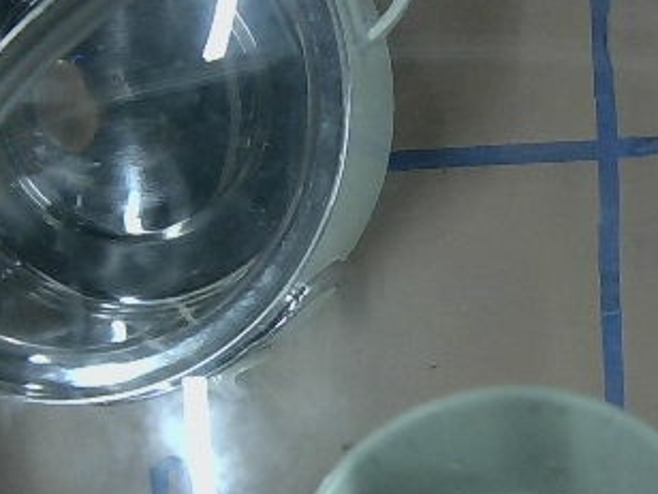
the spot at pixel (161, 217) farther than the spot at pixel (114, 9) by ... 279 mm.
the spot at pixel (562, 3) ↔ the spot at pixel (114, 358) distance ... 267 mm.
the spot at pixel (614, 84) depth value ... 479 mm.
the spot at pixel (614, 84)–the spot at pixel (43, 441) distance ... 350 mm.
